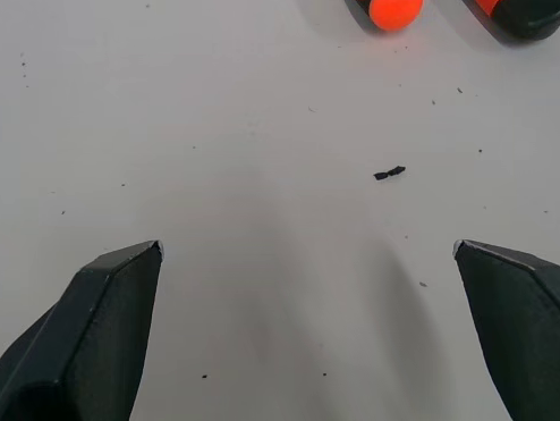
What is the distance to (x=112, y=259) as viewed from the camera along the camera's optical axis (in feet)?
0.278

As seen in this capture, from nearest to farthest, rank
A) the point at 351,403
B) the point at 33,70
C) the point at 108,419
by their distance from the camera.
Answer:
the point at 108,419 < the point at 351,403 < the point at 33,70

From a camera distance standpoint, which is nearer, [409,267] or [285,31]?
[409,267]

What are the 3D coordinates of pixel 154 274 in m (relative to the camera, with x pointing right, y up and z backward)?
(-0.028, -0.014, -0.100)

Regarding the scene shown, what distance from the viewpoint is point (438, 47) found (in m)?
0.197

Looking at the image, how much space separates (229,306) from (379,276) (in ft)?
0.166

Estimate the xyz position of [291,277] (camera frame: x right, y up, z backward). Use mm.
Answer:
(4, -22, -148)

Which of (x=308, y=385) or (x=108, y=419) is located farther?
(x=308, y=385)

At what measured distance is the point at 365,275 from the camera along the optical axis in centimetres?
15.0

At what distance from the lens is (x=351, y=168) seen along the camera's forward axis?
168mm

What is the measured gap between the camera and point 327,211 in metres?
0.160

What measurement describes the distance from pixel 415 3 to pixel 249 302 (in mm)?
134

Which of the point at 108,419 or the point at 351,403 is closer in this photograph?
the point at 108,419

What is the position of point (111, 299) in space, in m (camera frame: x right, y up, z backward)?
(-0.027, -0.014, -0.072)

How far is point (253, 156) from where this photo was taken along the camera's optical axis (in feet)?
0.552

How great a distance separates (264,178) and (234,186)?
12mm

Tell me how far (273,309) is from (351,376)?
0.032 metres

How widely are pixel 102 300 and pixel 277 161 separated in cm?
10.7

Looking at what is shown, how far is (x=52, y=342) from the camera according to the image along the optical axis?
61 mm

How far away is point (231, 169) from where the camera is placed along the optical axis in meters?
0.165

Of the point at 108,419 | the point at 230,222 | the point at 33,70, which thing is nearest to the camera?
the point at 108,419

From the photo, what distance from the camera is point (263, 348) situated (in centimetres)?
13.7

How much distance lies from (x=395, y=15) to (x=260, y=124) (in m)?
0.070
